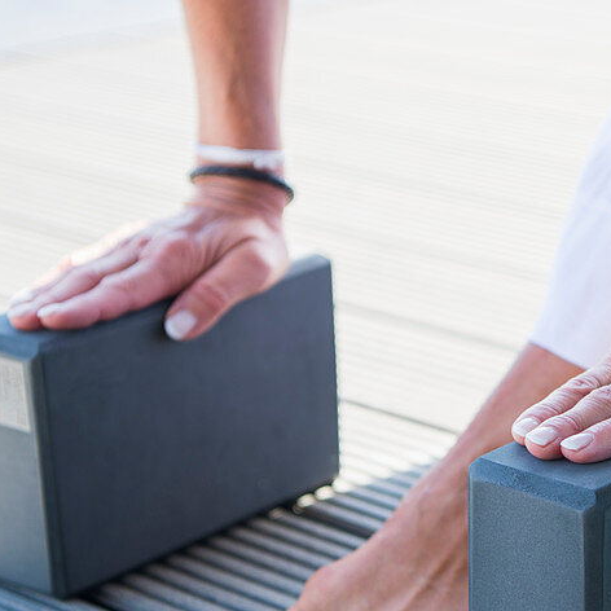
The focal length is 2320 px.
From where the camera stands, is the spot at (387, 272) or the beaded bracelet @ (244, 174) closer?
the beaded bracelet @ (244, 174)
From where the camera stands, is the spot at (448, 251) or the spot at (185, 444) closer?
the spot at (185, 444)
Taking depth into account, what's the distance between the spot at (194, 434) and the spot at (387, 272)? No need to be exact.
0.6m
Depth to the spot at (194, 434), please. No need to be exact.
1.4m
